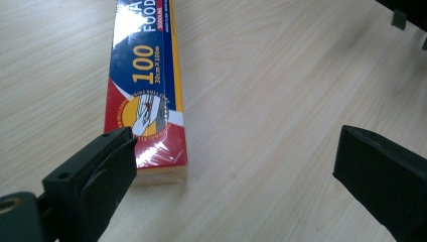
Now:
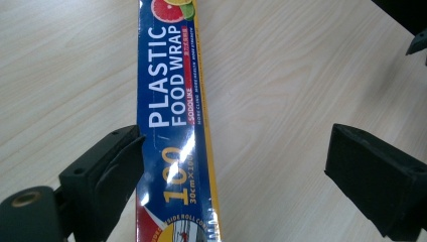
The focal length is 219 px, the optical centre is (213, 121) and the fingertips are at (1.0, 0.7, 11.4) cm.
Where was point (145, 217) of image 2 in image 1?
[114, 91]
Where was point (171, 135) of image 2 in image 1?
[142, 37]
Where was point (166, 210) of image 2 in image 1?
[134, 86]
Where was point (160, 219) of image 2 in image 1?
[128, 92]
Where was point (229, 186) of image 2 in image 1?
[201, 108]
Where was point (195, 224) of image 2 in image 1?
[158, 97]
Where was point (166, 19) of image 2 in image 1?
out of view
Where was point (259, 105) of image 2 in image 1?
[232, 48]
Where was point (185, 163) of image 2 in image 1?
[153, 55]
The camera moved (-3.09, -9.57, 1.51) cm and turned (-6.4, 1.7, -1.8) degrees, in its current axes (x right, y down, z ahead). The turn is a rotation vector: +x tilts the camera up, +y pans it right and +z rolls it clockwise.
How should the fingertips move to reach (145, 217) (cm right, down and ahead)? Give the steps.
Same point in image 1: (114, 91)
Lens distortion: small
Without the rotation = (114, 91) rotated by (6.4, -1.7, 1.8) degrees = (105, 62)
Parallax in y = 62 − 217 = -155 px
Pixels from centre = 62 − 121 = -59 px
Depth = (focal length × move down − pixels from centre × move ahead) ÷ parallax = (219 × (-9.57) − (-59) × 1.51) ÷ (-155) = (-2095.83 − (-89.09)) ÷ (-155) = -2006.74 ÷ (-155) = 12.9 cm
Right of the camera = (x − centre x) × depth ÷ focal length = (145 − 213) × 12.9 ÷ 219 = -4.0 cm
Down from the camera = (y − centre y) × depth ÷ focal length = (217 − 121) × 12.9 ÷ 219 = 5.7 cm
Offset = (right, down, depth) − fingertips = (-4.0, 5.7, 12.9) − (1.0, 0.7, 11.4) = (-5.0, 5.0, 1.5) cm
Between the fingers? no
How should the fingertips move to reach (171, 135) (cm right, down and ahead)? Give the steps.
Same point in image 1: (142, 37)
Lens distortion: small
Without the rotation = (142, 37) rotated by (6.4, -1.7, 1.8) degrees = (134, 4)
Parallax in y = 4 − 135 = -131 px
Pixels from centre = 4 − 121 = -117 px
Depth = (focal length × move down − pixels from centre × move ahead) ÷ parallax = (219 × (-9.57) − (-117) × 1.51) ÷ (-131) = (-2095.83 − (-176.67)) ÷ (-131) = -1919.16 ÷ (-131) = 14.7 cm
Right of the camera = (x − centre x) × depth ÷ focal length = (171 − 213) × 14.7 ÷ 219 = -2.8 cm
Down from the camera = (y − centre y) × depth ÷ focal length = (135 − 121) × 14.7 ÷ 219 = 0.9 cm
Offset = (right, down, depth) − fingertips = (-2.8, 0.9, 14.7) − (1.0, 0.7, 11.4) = (-3.8, 0.2, 3.3) cm
Between the fingers? no
